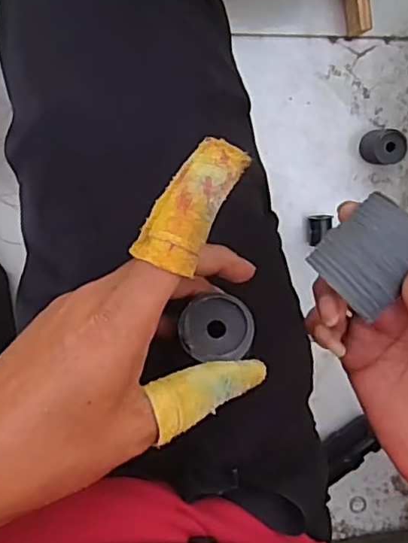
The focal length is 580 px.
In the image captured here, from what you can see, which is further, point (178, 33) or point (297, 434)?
point (297, 434)

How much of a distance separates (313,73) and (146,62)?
0.415m

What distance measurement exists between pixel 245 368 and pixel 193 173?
0.111m

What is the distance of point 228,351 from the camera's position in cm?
33.0

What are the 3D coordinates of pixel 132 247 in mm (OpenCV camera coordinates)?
(-34, -12, 276)

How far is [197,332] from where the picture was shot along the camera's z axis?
0.334m

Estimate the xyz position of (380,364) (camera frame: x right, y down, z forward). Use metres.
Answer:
(0.106, 0.055, 0.351)

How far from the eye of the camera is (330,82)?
0.715 m

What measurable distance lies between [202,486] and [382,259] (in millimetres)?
188

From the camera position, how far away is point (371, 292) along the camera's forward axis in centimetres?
26.5

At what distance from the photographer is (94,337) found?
26.2cm

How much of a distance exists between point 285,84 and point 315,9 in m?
0.099

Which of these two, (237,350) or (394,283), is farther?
(237,350)

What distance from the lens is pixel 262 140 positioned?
2.386ft

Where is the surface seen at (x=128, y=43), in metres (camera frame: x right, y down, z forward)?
(-0.047, -0.142, 0.350)

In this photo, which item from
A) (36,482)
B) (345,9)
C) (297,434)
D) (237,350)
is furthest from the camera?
(345,9)

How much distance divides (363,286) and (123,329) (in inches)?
4.31

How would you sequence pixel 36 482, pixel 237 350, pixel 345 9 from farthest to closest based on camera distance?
pixel 345 9
pixel 237 350
pixel 36 482

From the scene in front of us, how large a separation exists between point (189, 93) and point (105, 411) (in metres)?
0.205

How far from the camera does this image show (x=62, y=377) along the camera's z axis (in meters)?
0.260

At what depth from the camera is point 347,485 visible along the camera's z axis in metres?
0.850

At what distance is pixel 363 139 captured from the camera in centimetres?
72.2
